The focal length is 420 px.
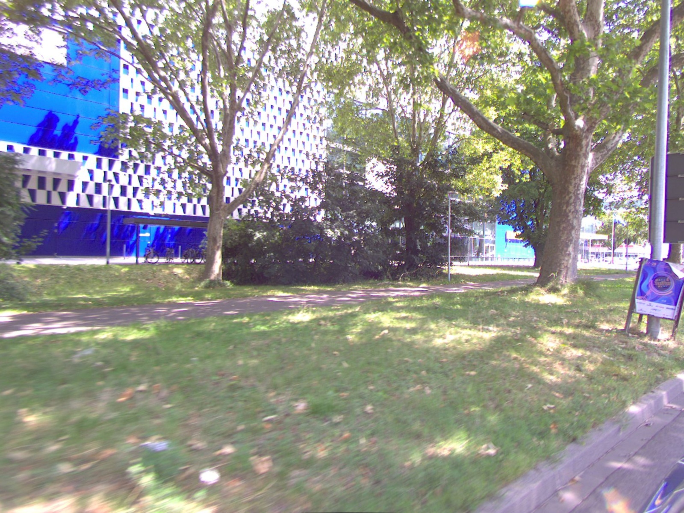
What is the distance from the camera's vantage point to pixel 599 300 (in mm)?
9733

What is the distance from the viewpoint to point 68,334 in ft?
22.5

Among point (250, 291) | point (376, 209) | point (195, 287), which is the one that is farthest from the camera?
point (376, 209)

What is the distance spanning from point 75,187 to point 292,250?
15092mm

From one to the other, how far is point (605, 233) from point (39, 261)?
83.2 meters

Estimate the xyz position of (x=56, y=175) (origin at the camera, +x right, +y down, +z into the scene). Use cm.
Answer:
(-1685, -461, 2538)

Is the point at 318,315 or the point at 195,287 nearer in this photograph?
the point at 318,315

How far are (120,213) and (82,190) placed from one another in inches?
96.1

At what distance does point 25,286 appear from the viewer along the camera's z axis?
1754cm

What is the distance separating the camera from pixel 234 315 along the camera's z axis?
8.99m

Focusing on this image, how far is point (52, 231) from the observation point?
25.5 metres

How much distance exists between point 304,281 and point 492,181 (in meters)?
18.1

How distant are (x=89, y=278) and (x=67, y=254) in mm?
8335

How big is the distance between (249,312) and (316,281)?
41.1 ft

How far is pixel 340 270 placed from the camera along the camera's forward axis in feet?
68.2

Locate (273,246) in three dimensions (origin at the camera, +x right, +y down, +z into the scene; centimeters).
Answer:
(-338, -50, 2117)

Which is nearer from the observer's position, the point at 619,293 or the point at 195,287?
the point at 619,293

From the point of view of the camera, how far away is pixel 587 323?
705cm

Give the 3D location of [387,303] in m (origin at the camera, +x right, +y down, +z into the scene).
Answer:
(1.16, 1.14, 10.70)

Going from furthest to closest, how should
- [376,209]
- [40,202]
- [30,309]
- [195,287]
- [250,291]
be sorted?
1. [40,202]
2. [376,209]
3. [195,287]
4. [250,291]
5. [30,309]

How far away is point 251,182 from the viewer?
19898 mm

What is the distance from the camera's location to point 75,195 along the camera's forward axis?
85.9 ft

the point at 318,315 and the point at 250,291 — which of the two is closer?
the point at 318,315
